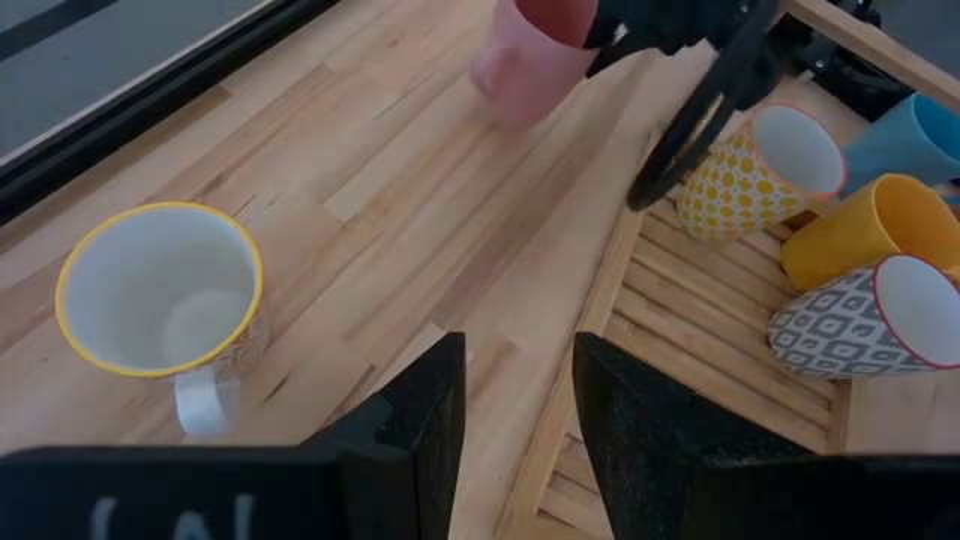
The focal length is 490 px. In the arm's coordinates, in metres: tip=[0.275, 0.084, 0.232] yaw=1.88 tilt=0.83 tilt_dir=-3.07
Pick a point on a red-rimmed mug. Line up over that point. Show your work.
Red-rimmed mug: at (867, 327)
Going straight down, the gripper lands at: (407, 460)
Offset right in the picture ≈ 0.304 m
Offset up in the picture ≈ 0.084 m
Picture right, in the arm's axes = (cos(yaw), sin(yaw)) = (cos(1.88), sin(1.88)) = (-0.304, 0.953)
Picture up, in the arm's axes = (-sin(yaw), cos(yaw)) = (-0.953, -0.304)
Move = offset right × picture right + offset up × picture up = 0.304 × (-0.304, 0.953) + 0.084 × (-0.953, -0.304) = (-0.172, 0.264) m
Goal = tip + move = (0.275, 0.084) + (-0.172, 0.264) = (0.103, 0.348) m
Length of the move = √((-0.172)² + 0.264²) = 0.315 m
Already lined up (within 0.02 m)? 0.315 ≥ 0.02, so no
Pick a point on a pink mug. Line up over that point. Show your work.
Pink mug: at (528, 69)
Going straight down, the gripper lands at: (407, 460)
Offset right in the picture ≈ 0.057 m
Offset up in the picture ≈ 0.257 m
Picture right, in the arm's axes = (cos(yaw), sin(yaw)) = (cos(1.88), sin(1.88)) = (-0.304, 0.953)
Picture up, in the arm's axes = (-sin(yaw), cos(yaw)) = (-0.953, -0.304)
Move = offset right × picture right + offset up × picture up = 0.057 × (-0.304, 0.953) + 0.257 × (-0.953, -0.304) = (-0.262, -0.024) m
Goal = tip + move = (0.275, 0.084) + (-0.262, -0.024) = (0.013, 0.060) m
Length of the move = √((-0.262)² + (-0.024)²) = 0.263 m
Already lined up (within 0.02 m)? 0.263 ≥ 0.02, so no
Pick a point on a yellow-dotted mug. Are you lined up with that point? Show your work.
Yellow-dotted mug: at (774, 141)
Going straight down, the gripper lands at: (407, 460)
Offset right in the picture ≈ 0.264 m
Offset up in the picture ≈ 0.235 m
Picture right, in the arm's axes = (cos(yaw), sin(yaw)) = (cos(1.88), sin(1.88)) = (-0.304, 0.953)
Picture up, in the arm's axes = (-sin(yaw), cos(yaw)) = (-0.953, -0.304)
Move = offset right × picture right + offset up × picture up = 0.264 × (-0.304, 0.953) + 0.235 × (-0.953, -0.304) = (-0.304, 0.180) m
Goal = tip + move = (0.275, 0.084) + (-0.304, 0.180) = (-0.029, 0.264) m
Length of the move = √((-0.304)² + 0.180²) = 0.353 m
Lined up (within 0.02 m)? 0.353 ≥ 0.02, so no
